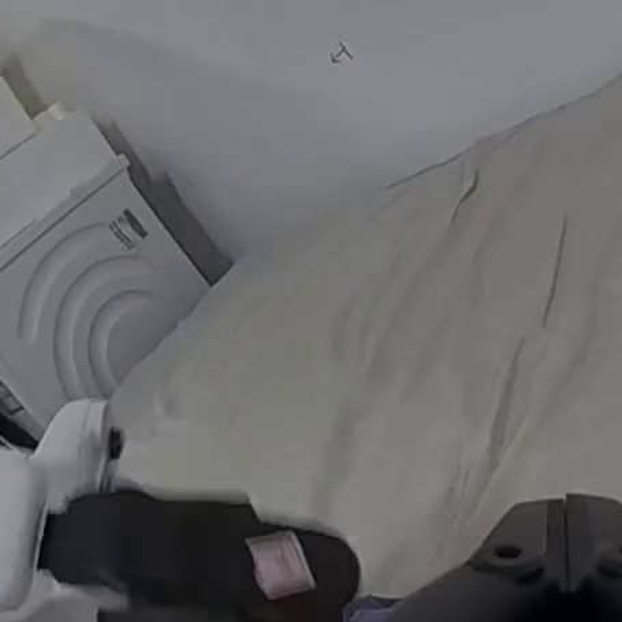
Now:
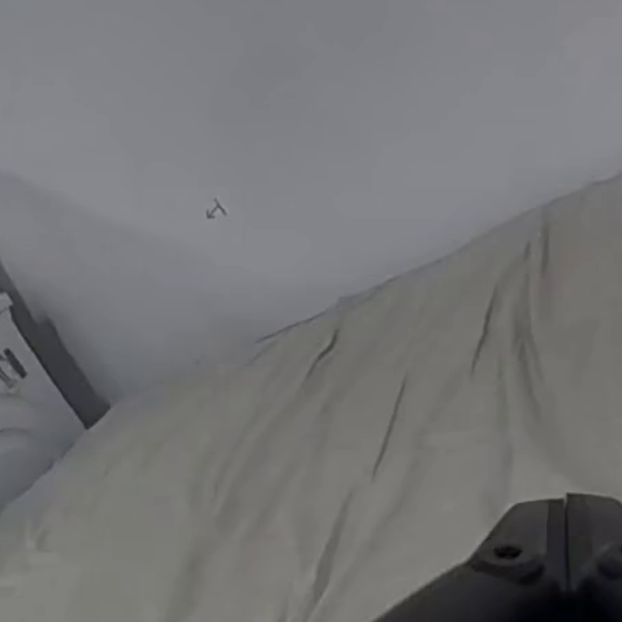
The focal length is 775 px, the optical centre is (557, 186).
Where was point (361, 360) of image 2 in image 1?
[511, 202]
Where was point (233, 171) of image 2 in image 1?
[359, 13]
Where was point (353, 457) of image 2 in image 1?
[517, 304]
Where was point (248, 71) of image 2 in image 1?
out of view
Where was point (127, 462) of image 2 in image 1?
[257, 320]
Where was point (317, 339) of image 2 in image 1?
[457, 183]
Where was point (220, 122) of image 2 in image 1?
out of view
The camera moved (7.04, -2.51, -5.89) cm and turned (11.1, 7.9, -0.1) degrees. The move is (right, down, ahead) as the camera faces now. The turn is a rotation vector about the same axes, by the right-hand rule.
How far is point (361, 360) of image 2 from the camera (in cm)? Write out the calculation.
Match in image 1: (511, 202)
Lens distortion: too large to triangulate
Estimated depth ≈ 100.5 cm
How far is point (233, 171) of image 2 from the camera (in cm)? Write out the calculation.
Match in image 1: (359, 13)
Lens distortion: too large to triangulate
Estimated depth ≈ 143.7 cm
